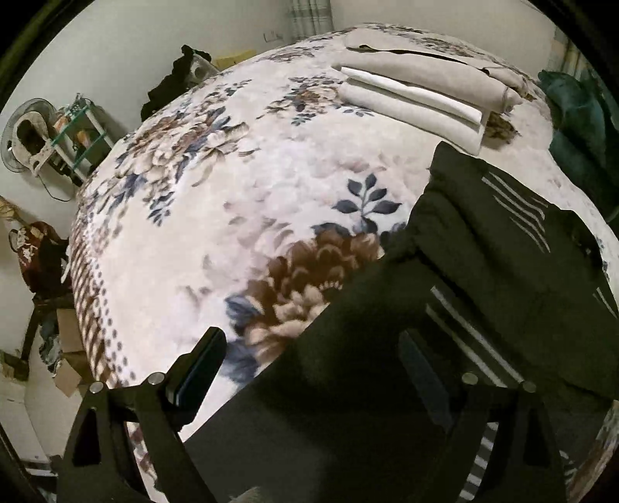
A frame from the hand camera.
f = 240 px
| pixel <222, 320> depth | 20.3 centimetres |
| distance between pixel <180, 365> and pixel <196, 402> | 1.7 centimetres |
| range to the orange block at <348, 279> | not in the image |
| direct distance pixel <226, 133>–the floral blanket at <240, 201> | 17.3 centimetres |
